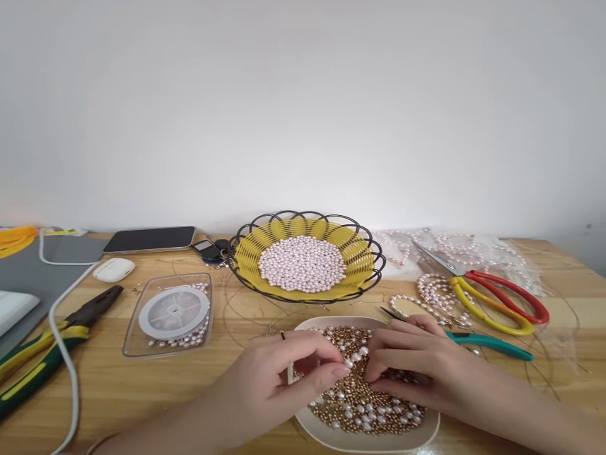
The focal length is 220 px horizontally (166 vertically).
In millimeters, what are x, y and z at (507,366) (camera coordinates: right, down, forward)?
(221, 203, 258)

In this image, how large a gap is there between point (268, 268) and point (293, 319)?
9.7cm

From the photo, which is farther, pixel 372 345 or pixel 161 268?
pixel 161 268

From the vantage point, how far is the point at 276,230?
1.241 feet

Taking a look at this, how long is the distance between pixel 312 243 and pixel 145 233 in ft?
1.812

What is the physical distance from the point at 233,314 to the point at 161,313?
91mm

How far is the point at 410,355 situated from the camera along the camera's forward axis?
19.1 centimetres

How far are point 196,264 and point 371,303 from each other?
27.5cm

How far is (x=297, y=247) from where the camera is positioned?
365mm

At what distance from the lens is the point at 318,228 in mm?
390

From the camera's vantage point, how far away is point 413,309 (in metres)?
0.307

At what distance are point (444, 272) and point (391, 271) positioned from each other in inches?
3.10

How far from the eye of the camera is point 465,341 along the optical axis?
0.863ft

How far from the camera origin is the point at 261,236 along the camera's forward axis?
13.98 inches

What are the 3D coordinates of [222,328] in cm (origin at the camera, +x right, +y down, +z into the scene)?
(-10.0, 16.6, 25.4)

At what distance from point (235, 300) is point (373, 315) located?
18.5 cm

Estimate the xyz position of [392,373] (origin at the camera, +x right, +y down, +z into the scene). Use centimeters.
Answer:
(9.0, 19.8, 22.5)

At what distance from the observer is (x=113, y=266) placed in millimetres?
297

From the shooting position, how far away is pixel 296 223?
392 millimetres
